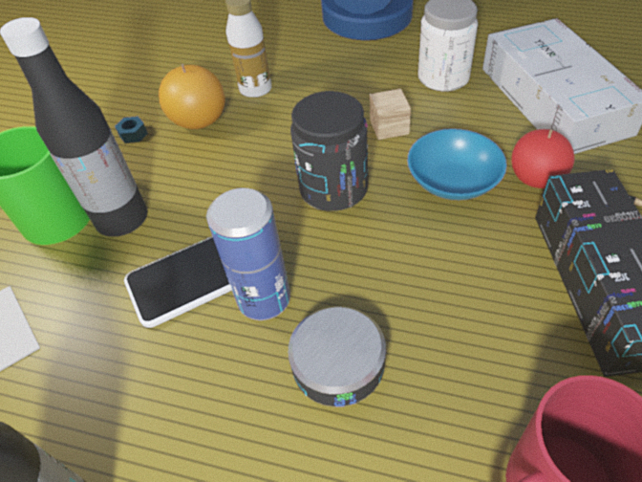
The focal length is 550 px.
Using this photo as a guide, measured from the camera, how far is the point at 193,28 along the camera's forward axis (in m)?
0.902

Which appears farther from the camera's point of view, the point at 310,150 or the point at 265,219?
the point at 310,150

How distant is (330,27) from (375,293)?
495 millimetres

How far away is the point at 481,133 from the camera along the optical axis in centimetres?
69.3

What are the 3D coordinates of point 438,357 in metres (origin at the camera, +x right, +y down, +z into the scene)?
(0.108, 0.107, 0.502)

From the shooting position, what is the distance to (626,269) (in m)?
0.468

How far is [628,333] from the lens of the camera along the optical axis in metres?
0.429

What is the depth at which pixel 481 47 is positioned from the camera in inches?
32.10

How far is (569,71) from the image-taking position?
67.3cm

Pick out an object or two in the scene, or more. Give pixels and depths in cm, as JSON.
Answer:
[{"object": "bowl", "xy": [457, 164], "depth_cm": 65.5}, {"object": "jar", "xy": [447, 43], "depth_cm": 69.2}, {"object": "block", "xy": [390, 114], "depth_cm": 67.2}]

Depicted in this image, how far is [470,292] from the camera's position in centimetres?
54.4

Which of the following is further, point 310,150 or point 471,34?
point 471,34

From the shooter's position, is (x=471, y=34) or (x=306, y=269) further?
(x=471, y=34)

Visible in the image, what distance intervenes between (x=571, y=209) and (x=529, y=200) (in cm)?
10.0

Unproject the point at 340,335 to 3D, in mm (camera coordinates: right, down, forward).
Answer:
(17, 83, 485)

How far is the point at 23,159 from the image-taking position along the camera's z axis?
2.054ft

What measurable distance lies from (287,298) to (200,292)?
3.53 inches

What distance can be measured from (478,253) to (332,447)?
9.78 inches
